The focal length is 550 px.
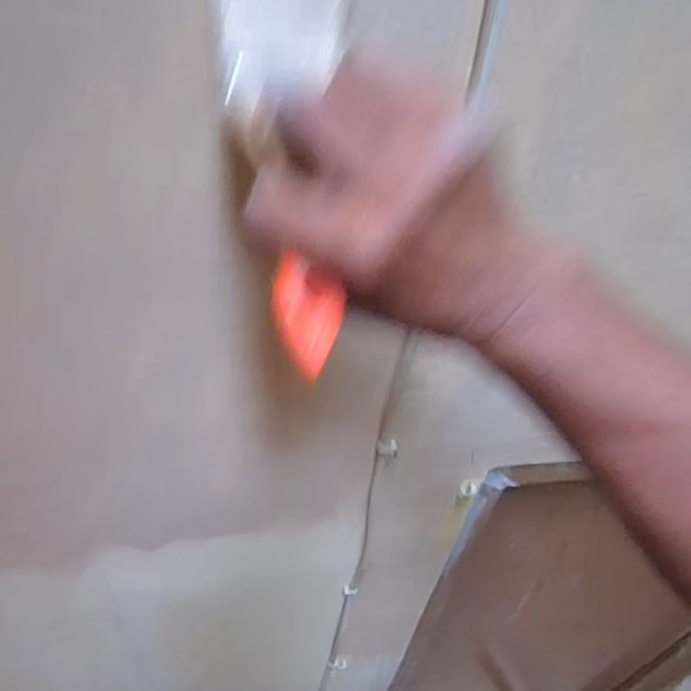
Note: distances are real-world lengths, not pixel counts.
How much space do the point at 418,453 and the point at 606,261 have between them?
222mm

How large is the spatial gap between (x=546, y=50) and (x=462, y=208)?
0.17 m

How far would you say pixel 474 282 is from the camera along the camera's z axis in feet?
0.84

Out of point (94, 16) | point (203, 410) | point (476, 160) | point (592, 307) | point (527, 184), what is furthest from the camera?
point (203, 410)

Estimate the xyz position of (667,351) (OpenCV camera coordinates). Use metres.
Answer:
(0.134, 0.008, 0.262)

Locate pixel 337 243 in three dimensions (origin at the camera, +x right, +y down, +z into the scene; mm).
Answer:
(-6, -36, 229)

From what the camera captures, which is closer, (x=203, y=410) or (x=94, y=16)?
(x=94, y=16)

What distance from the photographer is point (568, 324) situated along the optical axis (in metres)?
0.27

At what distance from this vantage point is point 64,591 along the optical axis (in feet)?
1.81

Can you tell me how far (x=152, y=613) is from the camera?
2.084 feet

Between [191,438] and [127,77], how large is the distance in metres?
0.27

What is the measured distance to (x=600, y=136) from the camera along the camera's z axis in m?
0.40

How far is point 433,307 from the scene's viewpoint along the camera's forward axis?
0.829 ft

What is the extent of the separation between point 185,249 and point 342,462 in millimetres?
259

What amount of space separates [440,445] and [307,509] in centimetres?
15.2

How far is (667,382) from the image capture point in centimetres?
25.8

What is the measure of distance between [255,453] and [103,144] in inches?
10.92

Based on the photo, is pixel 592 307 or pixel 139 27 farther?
pixel 139 27

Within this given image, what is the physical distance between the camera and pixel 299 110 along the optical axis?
0.840 ft

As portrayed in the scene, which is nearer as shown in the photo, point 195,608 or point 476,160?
point 476,160

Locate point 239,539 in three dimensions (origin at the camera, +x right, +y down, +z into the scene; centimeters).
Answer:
(-12.1, 22.2, 58.1)

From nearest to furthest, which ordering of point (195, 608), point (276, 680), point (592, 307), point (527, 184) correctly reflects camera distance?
point (592, 307) < point (527, 184) < point (195, 608) < point (276, 680)

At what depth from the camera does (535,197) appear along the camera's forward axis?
405mm
